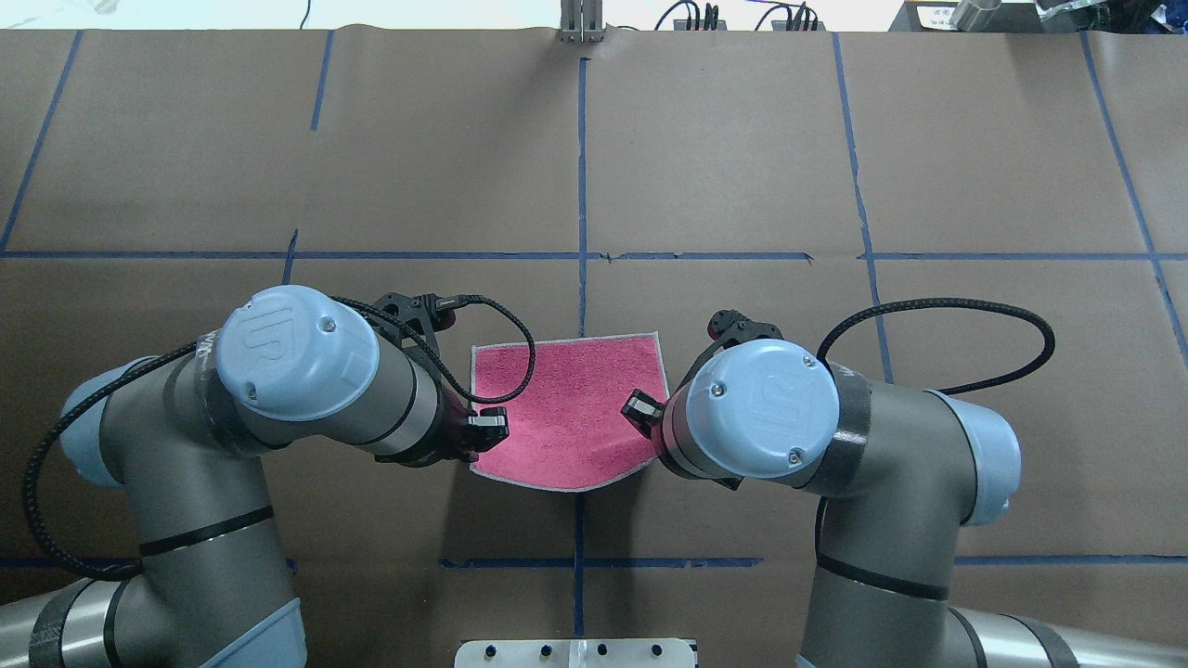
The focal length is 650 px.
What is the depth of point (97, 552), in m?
0.75
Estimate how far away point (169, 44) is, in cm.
102.6
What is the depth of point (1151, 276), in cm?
89.5
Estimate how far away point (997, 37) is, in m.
1.04
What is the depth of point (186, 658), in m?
0.37
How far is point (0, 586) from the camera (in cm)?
73.7
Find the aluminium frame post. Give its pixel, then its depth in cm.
(581, 20), 98.9 cm
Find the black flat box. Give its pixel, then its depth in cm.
(912, 17), 110.1 cm
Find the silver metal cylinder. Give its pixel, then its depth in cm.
(970, 16), 107.9 cm
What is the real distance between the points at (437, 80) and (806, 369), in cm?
84.3
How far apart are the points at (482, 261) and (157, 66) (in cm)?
62.1
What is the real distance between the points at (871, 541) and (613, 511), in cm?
44.0
